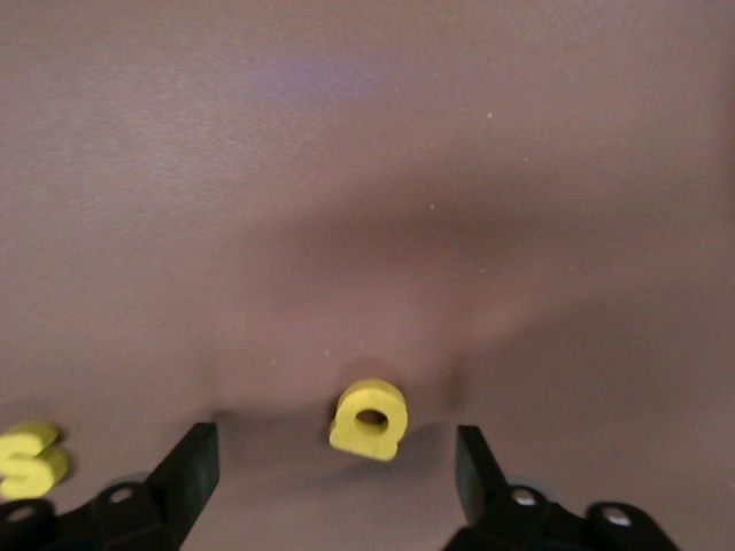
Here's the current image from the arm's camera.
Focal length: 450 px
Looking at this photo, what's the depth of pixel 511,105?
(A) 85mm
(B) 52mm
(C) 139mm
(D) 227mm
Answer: C
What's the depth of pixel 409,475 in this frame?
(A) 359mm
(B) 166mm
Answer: B
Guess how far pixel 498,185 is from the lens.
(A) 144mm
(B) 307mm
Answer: A
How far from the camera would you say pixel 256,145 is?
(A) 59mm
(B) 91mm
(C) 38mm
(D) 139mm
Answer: D
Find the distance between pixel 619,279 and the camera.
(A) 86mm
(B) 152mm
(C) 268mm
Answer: B
